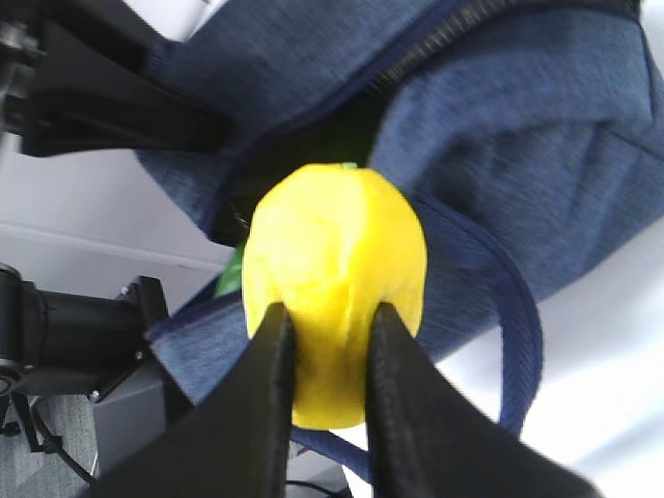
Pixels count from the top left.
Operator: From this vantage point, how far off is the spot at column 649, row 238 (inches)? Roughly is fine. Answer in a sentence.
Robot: Along the camera's viewing axis, the spot at column 649, row 238 is 10 inches out.
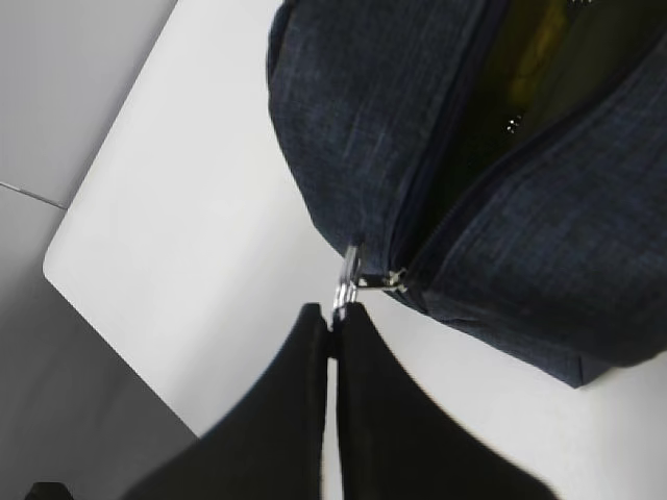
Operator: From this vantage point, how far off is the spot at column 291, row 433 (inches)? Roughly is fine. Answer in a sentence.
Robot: Along the camera's viewing axis, the spot at column 291, row 433 is 3 inches out.
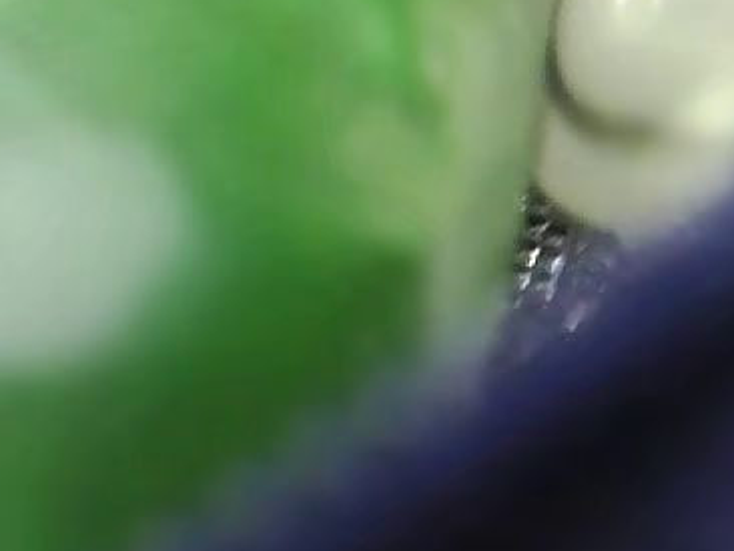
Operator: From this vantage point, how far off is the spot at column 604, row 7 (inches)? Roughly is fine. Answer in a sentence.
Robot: Along the camera's viewing axis, the spot at column 604, row 7 is 7 inches out.
